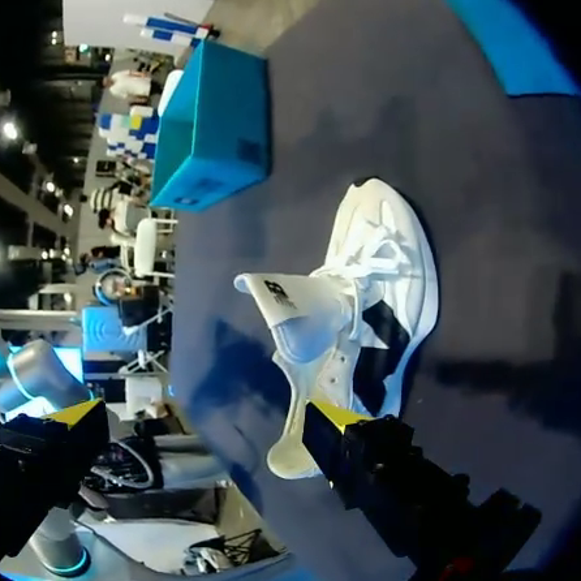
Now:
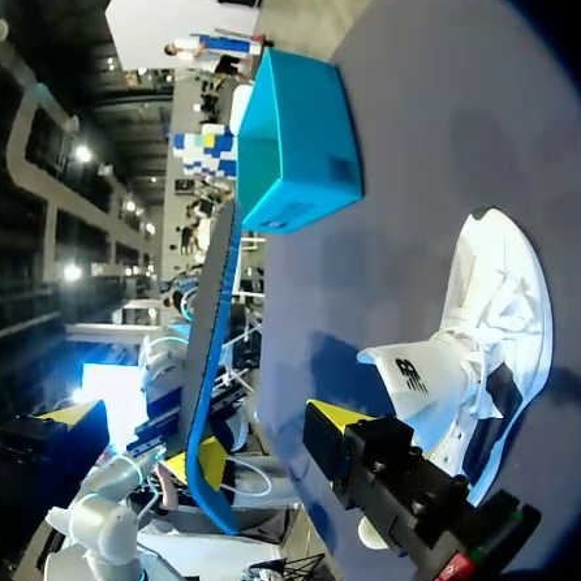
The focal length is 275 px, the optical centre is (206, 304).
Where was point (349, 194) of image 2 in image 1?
[255, 174]
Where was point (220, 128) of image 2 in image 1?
[149, 110]
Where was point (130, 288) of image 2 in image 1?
[46, 272]
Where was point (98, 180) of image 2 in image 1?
[21, 158]
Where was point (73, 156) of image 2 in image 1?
[0, 133]
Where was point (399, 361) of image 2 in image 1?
[267, 282]
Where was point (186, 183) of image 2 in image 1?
[108, 164]
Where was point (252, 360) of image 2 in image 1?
[166, 342]
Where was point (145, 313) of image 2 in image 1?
[60, 298]
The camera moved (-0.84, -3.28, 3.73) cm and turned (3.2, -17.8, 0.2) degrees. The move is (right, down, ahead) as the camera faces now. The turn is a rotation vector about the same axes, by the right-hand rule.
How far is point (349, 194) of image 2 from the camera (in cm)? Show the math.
Match in image 1: (255, 174)
Lens distortion: too large to triangulate
Depth ≈ 35.5 cm
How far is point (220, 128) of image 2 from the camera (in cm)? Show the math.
Match in image 1: (149, 110)
Lens distortion: too large to triangulate
Depth ≈ 350.5 cm
